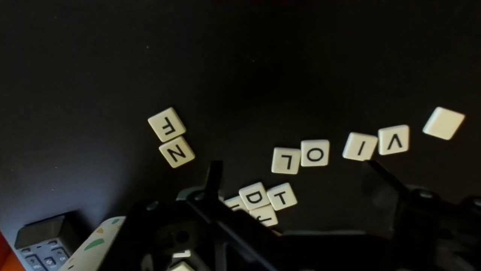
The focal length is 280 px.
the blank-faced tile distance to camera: 18.4cm
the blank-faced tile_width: 2.1cm
